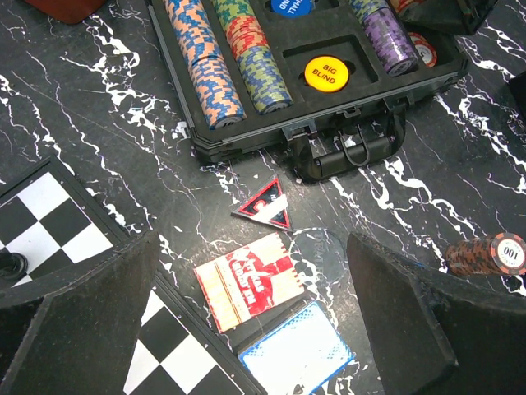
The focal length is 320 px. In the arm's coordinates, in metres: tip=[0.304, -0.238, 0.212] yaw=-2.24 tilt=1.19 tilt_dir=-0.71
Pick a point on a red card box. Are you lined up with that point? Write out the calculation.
Red card box: at (246, 286)
Going straight down, the gripper lands at: (234, 274)
Gap right in the image ≈ 0.011 m
Gap up in the image ≈ -0.011 m
Image right, in the arm's axes = (cos(yaw), sin(yaw)) = (cos(-2.24), sin(-2.24)) = (-0.620, -0.784)
Image up, in the arm's axes = (-sin(yaw), cos(yaw)) = (0.784, -0.620)
Move = gap right × image right + gap up × image up = 0.011 × (-0.620, -0.784) + (-0.011) × (0.784, -0.620) = (-0.015, -0.002) m
New position = tip + move = (0.304, -0.238) + (-0.015, -0.002) = (0.289, -0.240) m
Distance to move = √((-0.015)² + (-0.002)²) = 0.015 m
Lined up (within 0.02 m)? 0.015 < 0.02, so yes
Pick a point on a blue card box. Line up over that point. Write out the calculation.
Blue card box: at (297, 355)
Going straight down, the gripper lands at: (234, 274)
Gap right in the image ≈ 0.060 m
Gap up in the image ≈ -0.072 m
Image right, in the arm's axes = (cos(yaw), sin(yaw)) = (cos(-2.24), sin(-2.24)) = (-0.620, -0.784)
Image up, in the arm's axes = (-sin(yaw), cos(yaw)) = (0.784, -0.620)
Move = gap right × image right + gap up × image up = 0.060 × (-0.620, -0.784) + (-0.072) × (0.784, -0.620) = (-0.094, -0.002) m
New position = tip + move = (0.304, -0.238) + (-0.094, -0.002) = (0.210, -0.240) m
Distance to move = √((-0.094)² + (-0.002)²) = 0.094 m
Lined up before the move (within 0.02 m)? 0.094 ≥ 0.02, so no
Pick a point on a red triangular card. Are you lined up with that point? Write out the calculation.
Red triangular card: at (265, 208)
Going straight down, the gripper lands at: (234, 274)
Gap right in the image ≈ 0.030 m
Gap up in the image ≈ 0.071 m
Image right, in the arm's axes = (cos(yaw), sin(yaw)) = (cos(-2.24), sin(-2.24)) = (-0.620, -0.784)
Image up, in the arm's axes = (-sin(yaw), cos(yaw)) = (0.784, -0.620)
Move = gap right × image right + gap up × image up = 0.030 × (-0.620, -0.784) + 0.071 × (0.784, -0.620) = (0.037, -0.068) m
New position = tip + move = (0.304, -0.238) + (0.037, -0.068) = (0.341, -0.306) m
Distance to move = √(0.037² + (-0.068)²) = 0.077 m
Lined up (within 0.02 m)? 0.077 ≥ 0.02, so no
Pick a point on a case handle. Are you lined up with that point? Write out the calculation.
Case handle: at (345, 156)
Going straight down, the gripper lands at: (234, 274)
Gap right in the image ≈ 0.117 m
Gap up in the image ≈ 0.128 m
Image right, in the arm's axes = (cos(yaw), sin(yaw)) = (cos(-2.24), sin(-2.24)) = (-0.620, -0.784)
Image up, in the arm's axes = (-sin(yaw), cos(yaw)) = (0.784, -0.620)
Move = gap right × image right + gap up × image up = 0.117 × (-0.620, -0.784) + 0.128 × (0.784, -0.620) = (0.028, -0.171) m
New position = tip + move = (0.304, -0.238) + (0.028, -0.171) = (0.332, -0.409) m
Distance to move = √(0.028² + (-0.171)²) = 0.173 m
Lined up (within 0.02 m)? 0.173 ≥ 0.02, so no
